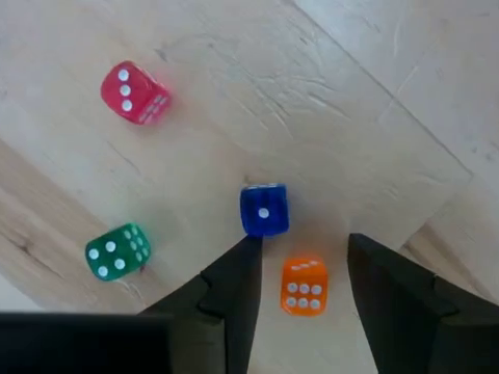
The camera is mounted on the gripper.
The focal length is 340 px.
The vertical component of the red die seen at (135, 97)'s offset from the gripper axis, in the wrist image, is 1.8 inches up.
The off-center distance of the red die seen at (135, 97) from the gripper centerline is 1.9 inches left.
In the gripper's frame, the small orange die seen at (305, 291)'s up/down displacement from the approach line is 0.3 inches down.
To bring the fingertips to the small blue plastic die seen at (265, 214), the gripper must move 0.5 inches left, 0.6 inches up and 0.3 inches back.
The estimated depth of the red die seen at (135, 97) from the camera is 3.7 inches.
